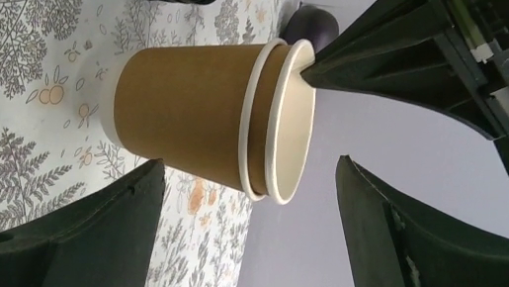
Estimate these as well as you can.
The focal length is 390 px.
**Question:** What would a ruler say the lidless tan paper cup is, lengthwise?
A) 225 mm
B) 128 mm
**Answer:** B)

**Question:** Find the true width of the lidless tan paper cup.
A) 285 mm
B) 70 mm
C) 179 mm
D) 112 mm
**Answer:** B)

**Question:** What's the z-distance of the lidless tan paper cup from the camera?
A) 184 mm
B) 64 mm
C) 108 mm
**Answer:** A)

